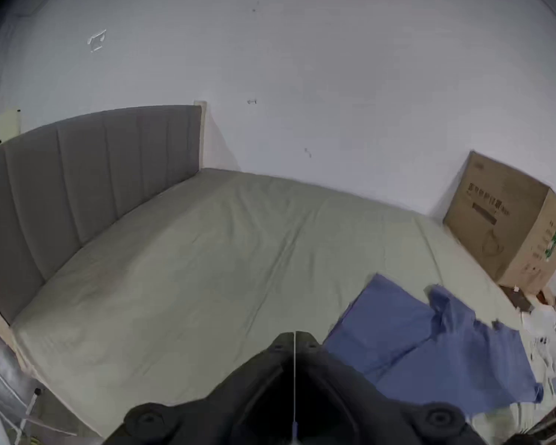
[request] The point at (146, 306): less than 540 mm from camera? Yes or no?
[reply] yes
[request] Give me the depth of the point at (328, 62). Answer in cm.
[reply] 83.3 cm
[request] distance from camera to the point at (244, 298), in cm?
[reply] 39.3 cm
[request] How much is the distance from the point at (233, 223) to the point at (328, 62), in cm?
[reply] 89.7 cm
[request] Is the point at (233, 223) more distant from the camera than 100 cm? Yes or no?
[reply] no
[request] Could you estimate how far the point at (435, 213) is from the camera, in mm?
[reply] 1066 mm
